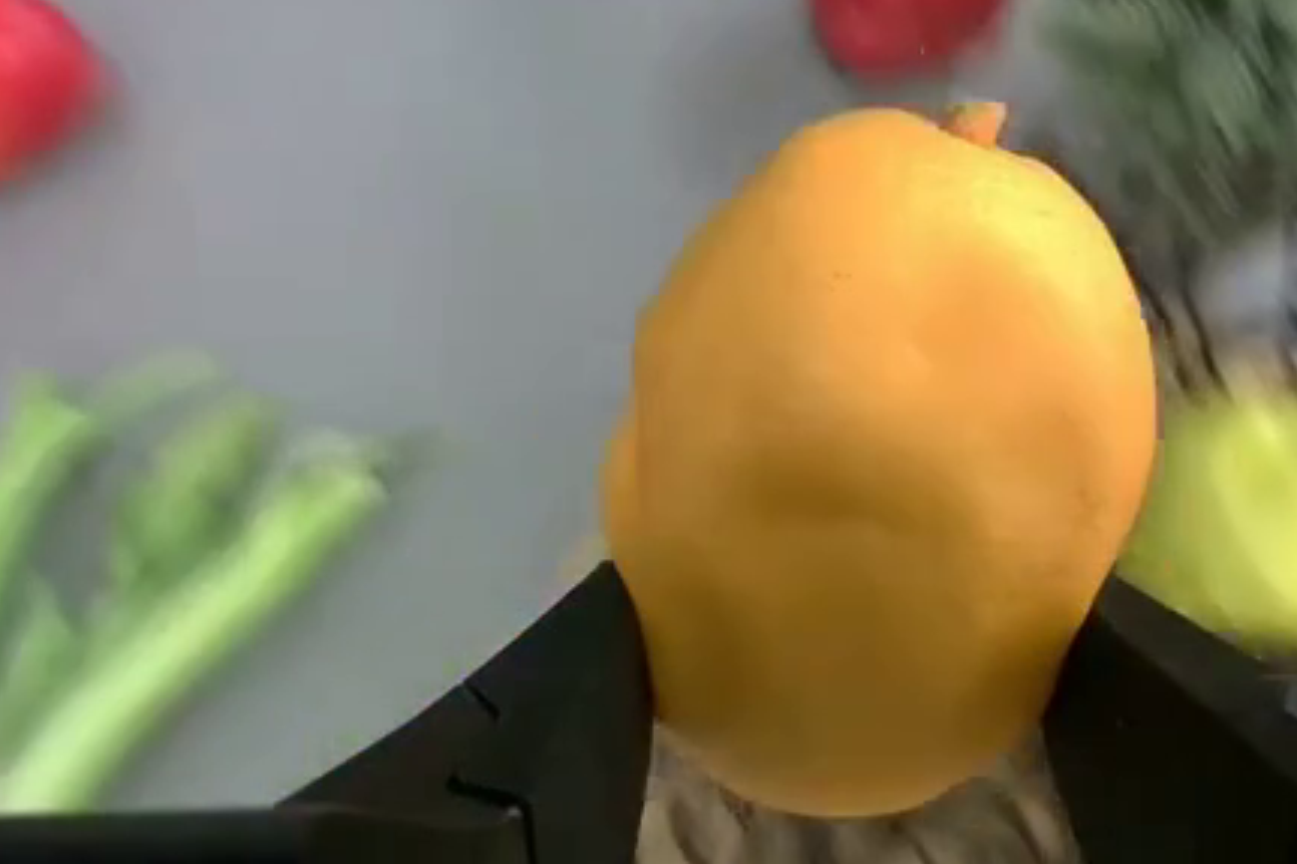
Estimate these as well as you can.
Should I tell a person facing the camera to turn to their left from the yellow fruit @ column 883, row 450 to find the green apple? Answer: Yes.
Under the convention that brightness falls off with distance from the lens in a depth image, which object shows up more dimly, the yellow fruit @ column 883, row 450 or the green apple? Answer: The green apple.
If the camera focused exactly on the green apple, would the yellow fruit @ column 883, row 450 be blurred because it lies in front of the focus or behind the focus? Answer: In front of the focus.
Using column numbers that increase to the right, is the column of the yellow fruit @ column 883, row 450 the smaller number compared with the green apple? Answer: Yes.
